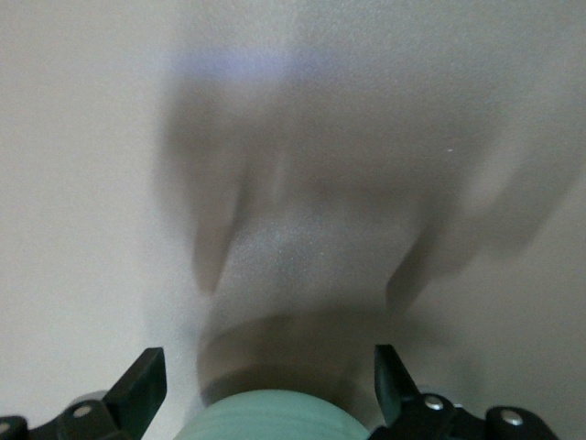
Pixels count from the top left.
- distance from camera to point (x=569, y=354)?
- Approx. 0.166 m.
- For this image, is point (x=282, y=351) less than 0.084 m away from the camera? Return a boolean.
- False
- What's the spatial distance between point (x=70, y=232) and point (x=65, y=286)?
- Approx. 0.035 m.
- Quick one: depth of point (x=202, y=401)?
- Approx. 0.209 m.
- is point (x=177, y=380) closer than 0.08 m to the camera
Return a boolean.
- False
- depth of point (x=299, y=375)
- Approx. 0.191 m.
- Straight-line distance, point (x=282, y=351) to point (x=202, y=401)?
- Approx. 0.067 m.
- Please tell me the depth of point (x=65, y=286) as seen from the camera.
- Approx. 0.180 m.
